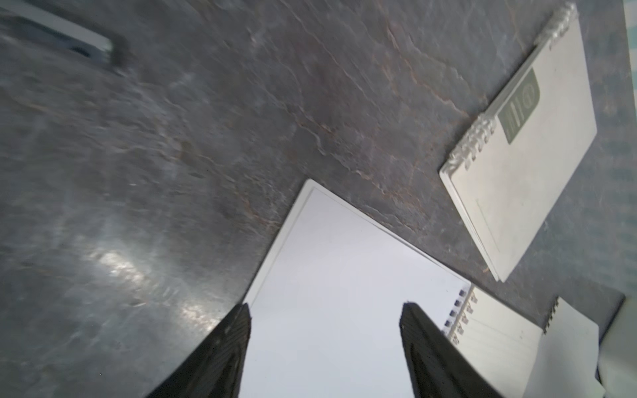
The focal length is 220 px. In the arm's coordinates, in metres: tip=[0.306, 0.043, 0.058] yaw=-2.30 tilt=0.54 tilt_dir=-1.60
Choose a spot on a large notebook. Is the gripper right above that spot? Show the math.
Large notebook: at (339, 274)
Spot straight below the gripper: (289, 270)
Error right in the image: about 0.036 m
Error up in the image: about -0.010 m
Image right, in the arm's axes = (cos(yaw), sin(yaw)) = (cos(-2.30), sin(-2.30)) = (-0.666, -0.746)
Image up, in the arm's axes = (-sin(yaw), cos(yaw)) = (0.746, -0.666)
Move = error right * image right + error up * image up = 0.036 * (-0.666, -0.746) + (-0.010) * (0.746, -0.666) = (-0.031, -0.020) m
Target = tip + move = (0.306, 0.043) + (-0.031, -0.020) = (0.275, 0.023) m
Length of the move = sqrt((-0.031)^2 + (-0.020)^2) = 0.037 m
Lined up (within 0.02 m)? 0.037 >= 0.02, so no
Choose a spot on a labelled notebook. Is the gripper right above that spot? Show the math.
Labelled notebook: at (507, 170)
Spot straight below the gripper: (289, 270)
Error right in the image: about 0.205 m
Error up in the image: about 0.054 m
Image right, in the arm's axes = (cos(yaw), sin(yaw)) = (cos(-2.30), sin(-2.30)) = (-0.666, -0.746)
Image up, in the arm's axes = (-sin(yaw), cos(yaw)) = (0.746, -0.666)
Move = error right * image right + error up * image up = 0.205 * (-0.666, -0.746) + 0.054 * (0.746, -0.666) = (-0.096, -0.189) m
Target = tip + move = (0.306, 0.043) + (-0.096, -0.189) = (0.210, -0.146) m
Length of the move = sqrt((-0.096)^2 + (-0.189)^2) = 0.212 m
Lined up (within 0.02 m)? 0.212 >= 0.02, so no
